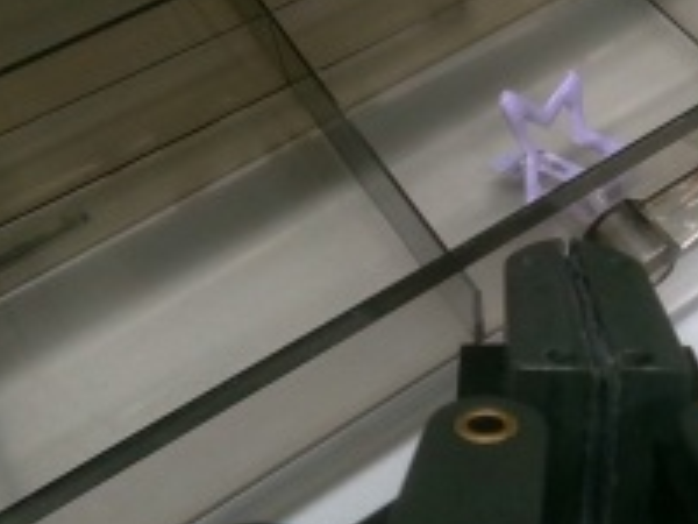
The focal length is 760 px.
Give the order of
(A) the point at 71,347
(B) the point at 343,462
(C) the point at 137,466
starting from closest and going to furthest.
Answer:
(C) the point at 137,466, (B) the point at 343,462, (A) the point at 71,347

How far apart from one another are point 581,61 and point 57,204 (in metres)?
0.10

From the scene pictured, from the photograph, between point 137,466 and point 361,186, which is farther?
point 361,186

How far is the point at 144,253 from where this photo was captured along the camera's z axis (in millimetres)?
141

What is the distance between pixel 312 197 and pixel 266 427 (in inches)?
2.28

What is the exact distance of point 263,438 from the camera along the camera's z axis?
0.09 meters

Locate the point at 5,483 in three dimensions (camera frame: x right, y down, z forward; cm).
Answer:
(-5.1, 3.4, 12.5)

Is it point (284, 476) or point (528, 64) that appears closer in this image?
point (284, 476)

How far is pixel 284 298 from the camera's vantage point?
13.2 cm

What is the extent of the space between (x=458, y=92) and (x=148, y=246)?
64 millimetres

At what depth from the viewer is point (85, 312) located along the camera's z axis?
13.7 centimetres

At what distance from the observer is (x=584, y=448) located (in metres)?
0.07

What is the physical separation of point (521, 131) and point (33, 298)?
3.55 inches

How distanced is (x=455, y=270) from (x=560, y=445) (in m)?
0.02

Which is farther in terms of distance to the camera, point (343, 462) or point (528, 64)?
point (528, 64)

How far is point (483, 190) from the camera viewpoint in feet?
0.45

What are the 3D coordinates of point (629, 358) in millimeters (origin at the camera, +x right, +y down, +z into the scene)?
(28, 9, 71)

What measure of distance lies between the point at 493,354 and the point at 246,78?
0.281ft

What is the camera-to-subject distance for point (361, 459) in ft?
0.35

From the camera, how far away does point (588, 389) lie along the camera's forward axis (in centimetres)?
7.0

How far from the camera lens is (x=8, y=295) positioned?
0.14m

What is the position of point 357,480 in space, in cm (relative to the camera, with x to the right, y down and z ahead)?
(0.2, 3.1, 10.8)

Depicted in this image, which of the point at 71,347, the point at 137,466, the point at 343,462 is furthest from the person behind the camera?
the point at 71,347
